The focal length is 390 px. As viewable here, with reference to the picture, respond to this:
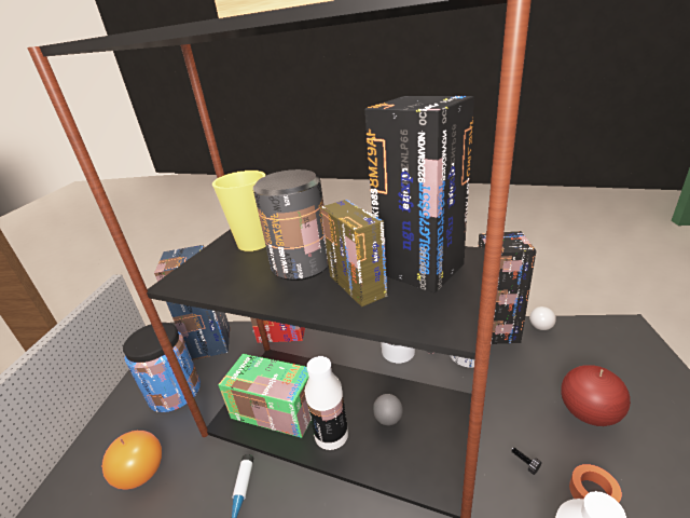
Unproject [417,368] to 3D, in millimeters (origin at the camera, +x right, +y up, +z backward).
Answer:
(124, -187, -659)

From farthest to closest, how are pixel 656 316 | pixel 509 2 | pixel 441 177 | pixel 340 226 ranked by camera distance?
pixel 656 316
pixel 340 226
pixel 441 177
pixel 509 2

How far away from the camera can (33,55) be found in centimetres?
32.8

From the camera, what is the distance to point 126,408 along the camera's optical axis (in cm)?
64.8

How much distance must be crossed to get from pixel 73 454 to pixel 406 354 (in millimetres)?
539

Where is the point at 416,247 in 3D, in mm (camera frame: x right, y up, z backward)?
(72, 11, -385)

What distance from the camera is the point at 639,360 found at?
2.050 ft

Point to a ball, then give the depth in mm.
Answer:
(542, 318), 685 mm

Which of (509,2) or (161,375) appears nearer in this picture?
(509,2)

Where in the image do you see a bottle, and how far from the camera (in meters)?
(326, 405), 0.491 meters

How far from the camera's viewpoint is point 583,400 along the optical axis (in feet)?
1.673

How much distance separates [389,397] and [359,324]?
0.769 ft

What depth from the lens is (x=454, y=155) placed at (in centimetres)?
35.0

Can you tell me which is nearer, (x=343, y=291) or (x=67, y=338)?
(x=343, y=291)

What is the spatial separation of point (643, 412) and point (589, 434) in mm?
93

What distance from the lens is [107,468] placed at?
49.5 centimetres

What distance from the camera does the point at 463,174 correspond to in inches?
14.72

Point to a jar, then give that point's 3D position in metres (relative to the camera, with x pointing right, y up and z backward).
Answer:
(157,368), at (-0.283, -0.166, -0.583)

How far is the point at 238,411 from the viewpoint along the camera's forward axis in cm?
58.0

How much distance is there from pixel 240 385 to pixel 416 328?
318mm
